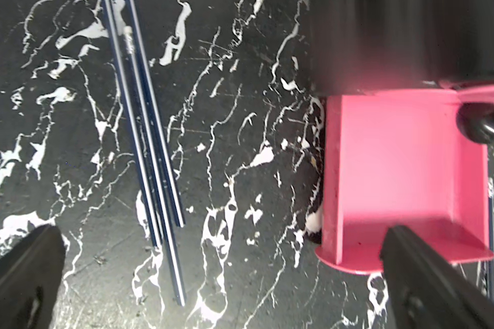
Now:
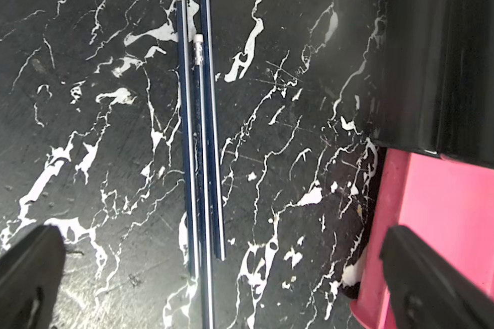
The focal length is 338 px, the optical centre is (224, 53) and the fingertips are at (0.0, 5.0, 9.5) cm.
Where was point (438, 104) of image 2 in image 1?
[358, 48]
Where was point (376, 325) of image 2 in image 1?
[335, 259]
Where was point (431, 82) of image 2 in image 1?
[351, 30]
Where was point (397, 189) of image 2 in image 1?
[337, 133]
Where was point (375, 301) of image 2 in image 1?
[332, 238]
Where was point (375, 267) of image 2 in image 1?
[330, 208]
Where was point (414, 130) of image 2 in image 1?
[341, 74]
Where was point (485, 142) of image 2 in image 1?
[390, 68]
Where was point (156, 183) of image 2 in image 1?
[107, 168]
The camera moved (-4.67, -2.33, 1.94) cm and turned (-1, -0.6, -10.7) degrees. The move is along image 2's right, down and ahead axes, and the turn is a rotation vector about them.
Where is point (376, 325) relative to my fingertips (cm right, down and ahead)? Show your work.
Same point in image 1: (335, 259)
Lens distortion: small
Corrected for the turn = (335, 259) rotated by (1, 0.6, 10.7) degrees = (298, 269)
Disparity in x = 298 - 376 = -78 px
Pixels from centre = 298 - 224 = 74 px
Depth = (focal length × move right - pixels from centre × move ahead) / disparity = (338 × (-4.67) - 74 × 1.94) / (-78) = (-1578.46 - 143.56) / (-78) = -1722.02 / (-78) = 22.1 cm
Right of the camera ≈ 10.0 cm
Down from the camera ≈ 16.7 cm
From the fingertips = (right, down, depth) - fingertips = (10.0, 16.7, 22.1) - (0.0, 5.0, 9.5) = (10.0, 11.7, 12.6) cm
If I closed now, would that point be between the fingertips? no
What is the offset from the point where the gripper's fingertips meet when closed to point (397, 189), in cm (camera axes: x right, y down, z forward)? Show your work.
Same point in image 1: (337, 133)
Lens distortion: small
Corrected for the turn = (337, 133) rotated by (1, 0.6, 10.7) degrees = (324, 147)
Disparity in x = 324 - 397 = -73 px
Pixels from centre = 324 - 224 = 100 px
Depth = (focal length × move right - pixels from centre × move ahead) / disparity = (338 × (-4.67) - 100 × 1.94) / (-73) = (-1578.46 - 194) / (-73) = -1772.46 / (-73) = 24.3 cm
Right of the camera ≈ 12.5 cm
Down from the camera ≈ 9.1 cm
From the fingertips = (right, down, depth) - fingertips = (12.5, 9.1, 24.3) - (0.0, 5.0, 9.5) = (12.5, 4.1, 14.8) cm
If I closed now, would that point be between the fingertips? no
